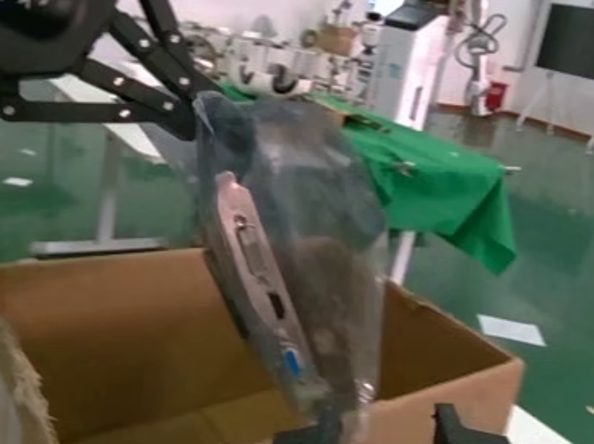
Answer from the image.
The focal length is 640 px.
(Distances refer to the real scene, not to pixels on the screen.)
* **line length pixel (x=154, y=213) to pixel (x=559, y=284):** 2.1 m.
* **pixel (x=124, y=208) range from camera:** 3.3 m.
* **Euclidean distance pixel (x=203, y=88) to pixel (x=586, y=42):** 7.0 m.
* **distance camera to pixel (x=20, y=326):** 0.5 m.
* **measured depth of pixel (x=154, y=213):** 3.3 m.
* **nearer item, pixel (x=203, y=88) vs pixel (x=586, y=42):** Pixel (x=203, y=88).
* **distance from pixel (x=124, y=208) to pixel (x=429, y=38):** 1.8 m.
